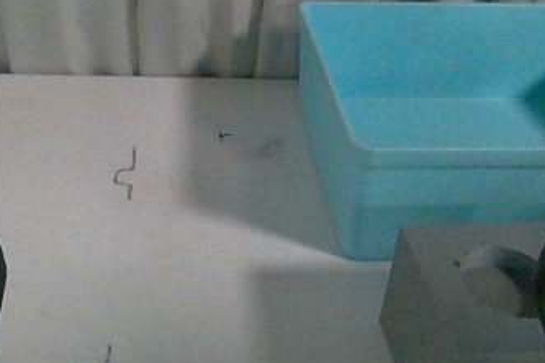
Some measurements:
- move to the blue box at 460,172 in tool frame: right: 6.2 inches; down: 6.8 inches; forward: 10.2 inches
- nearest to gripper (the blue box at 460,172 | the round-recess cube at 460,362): the round-recess cube
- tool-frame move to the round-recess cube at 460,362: right: 4.4 inches; down: 7.2 inches; forward: 4.8 inches
